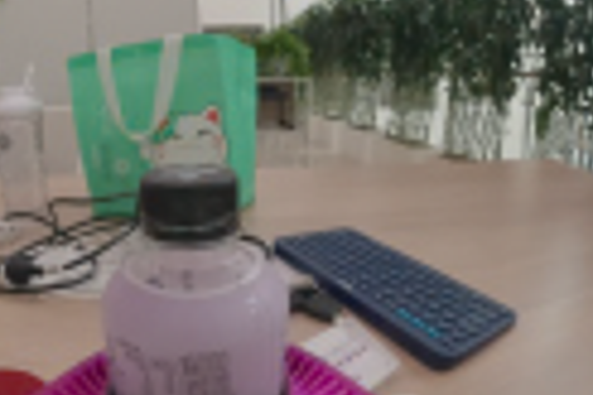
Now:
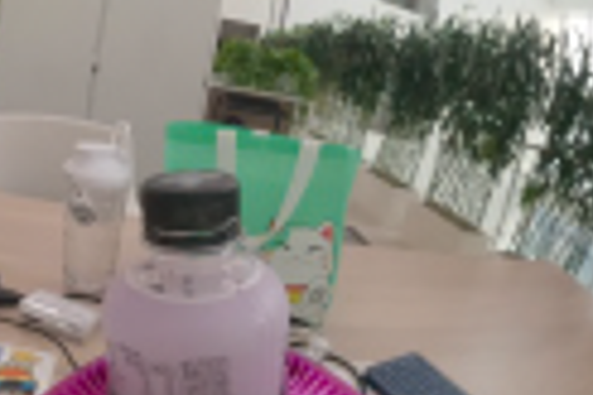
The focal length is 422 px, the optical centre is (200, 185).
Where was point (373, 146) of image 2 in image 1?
[384, 113]
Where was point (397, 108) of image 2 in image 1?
[398, 68]
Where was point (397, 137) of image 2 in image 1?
[405, 98]
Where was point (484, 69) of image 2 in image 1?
[466, 7]
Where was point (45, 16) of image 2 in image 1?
[38, 48]
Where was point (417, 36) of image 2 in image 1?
out of view
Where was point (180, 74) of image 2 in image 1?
hidden
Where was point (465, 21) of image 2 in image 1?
out of view
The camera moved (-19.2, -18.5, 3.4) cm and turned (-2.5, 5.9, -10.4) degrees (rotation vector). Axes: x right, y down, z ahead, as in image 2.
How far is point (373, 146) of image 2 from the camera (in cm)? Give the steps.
In image 1: (384, 113)
Lens distortion: too large to triangulate
Depth ≈ 396.5 cm
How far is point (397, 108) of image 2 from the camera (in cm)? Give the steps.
In image 1: (398, 68)
Lens distortion: too large to triangulate
Depth ≈ 351.2 cm
